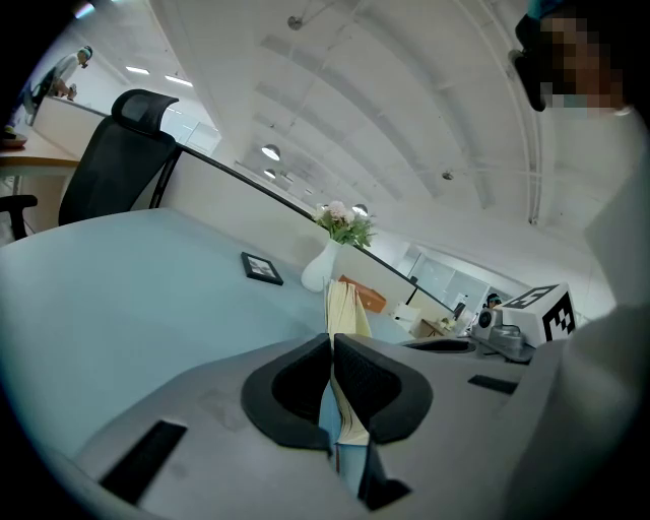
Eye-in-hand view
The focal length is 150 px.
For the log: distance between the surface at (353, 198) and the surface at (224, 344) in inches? 244.0 in or so.
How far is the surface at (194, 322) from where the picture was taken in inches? The camera is 6.6 in from the surface at (194, 322).
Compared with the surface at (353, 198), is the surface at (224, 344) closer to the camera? Yes
